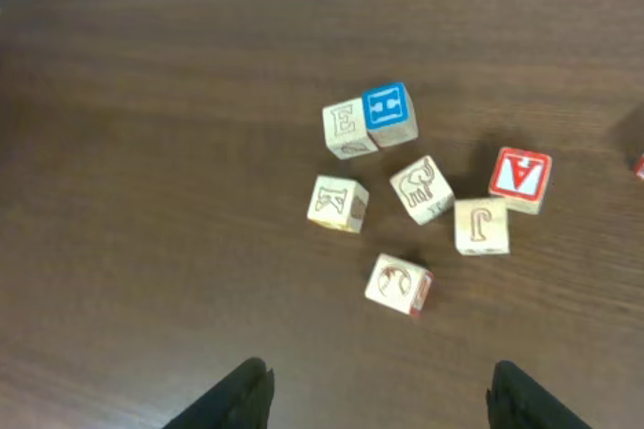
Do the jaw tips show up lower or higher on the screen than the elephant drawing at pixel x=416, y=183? lower
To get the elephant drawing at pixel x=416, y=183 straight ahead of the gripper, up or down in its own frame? down
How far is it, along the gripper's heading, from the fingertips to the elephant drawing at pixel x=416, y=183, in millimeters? approx. 196 millimeters
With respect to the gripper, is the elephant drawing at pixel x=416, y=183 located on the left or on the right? right
